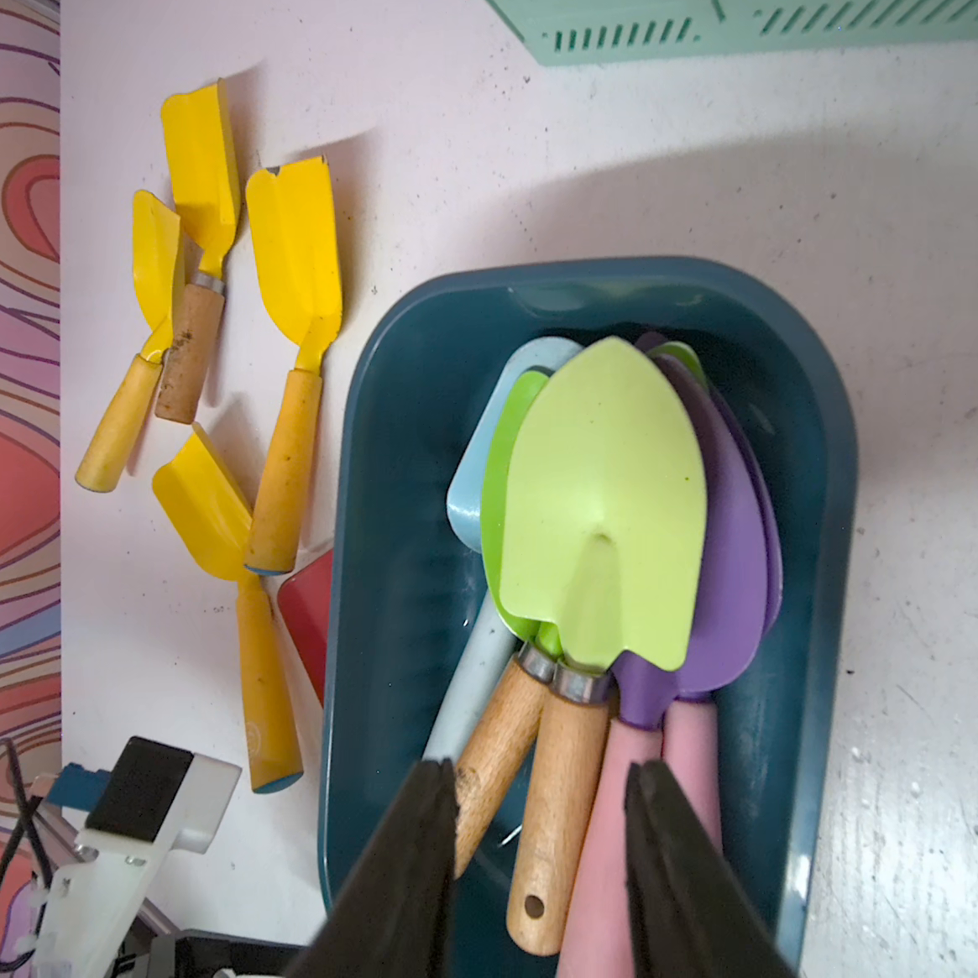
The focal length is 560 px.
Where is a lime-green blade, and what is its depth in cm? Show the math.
Pixel: (608, 476)
Opposite edges: (590, 668), (621, 341)
Size in pixels = sqrt((621 - 590)^2 + (668 - 341)^2) = 328 px
Actual size ≈ 10.1 cm
Distance = focal length * actual size / size in pixels = 560 * 10.1 / 328 = 17.2 cm
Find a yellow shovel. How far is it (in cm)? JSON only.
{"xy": [194, 486], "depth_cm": 36.1}
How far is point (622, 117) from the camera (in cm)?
21.8
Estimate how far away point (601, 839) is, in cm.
17.8
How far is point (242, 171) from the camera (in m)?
0.36
